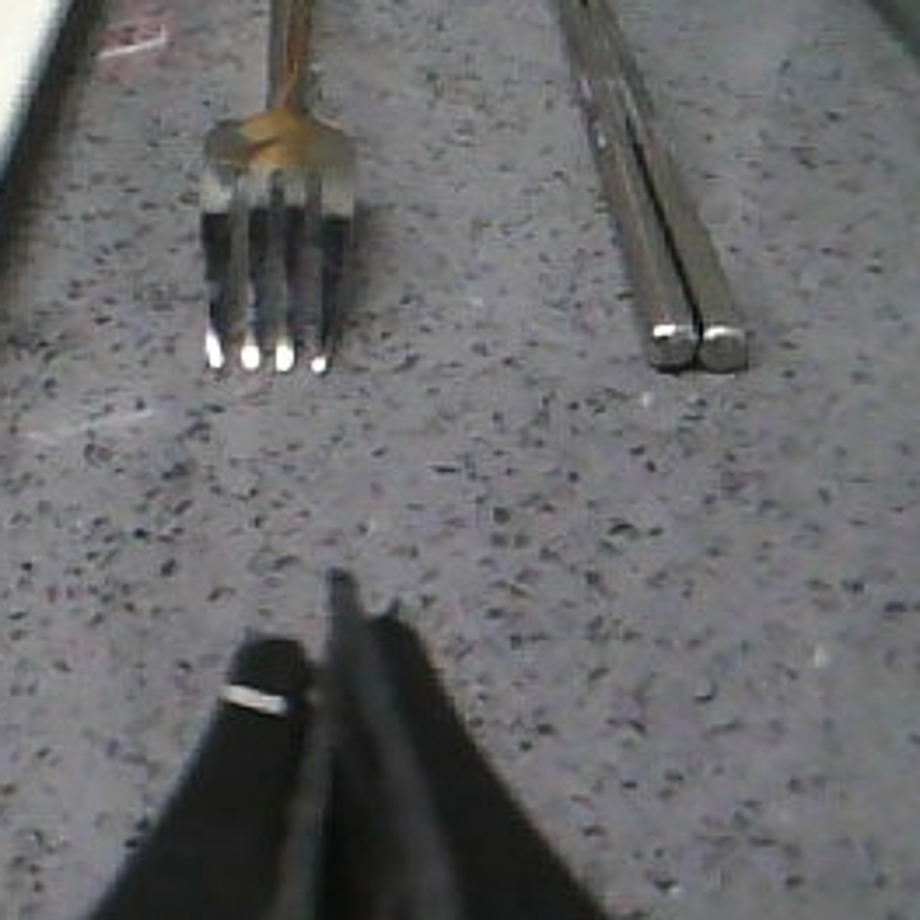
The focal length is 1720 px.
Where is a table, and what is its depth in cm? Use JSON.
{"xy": [876, 613], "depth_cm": 20.5}
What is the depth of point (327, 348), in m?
0.242
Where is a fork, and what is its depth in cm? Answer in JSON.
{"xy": [271, 155], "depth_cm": 25.8}
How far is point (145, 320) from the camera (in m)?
0.247
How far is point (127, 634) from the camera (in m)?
0.196
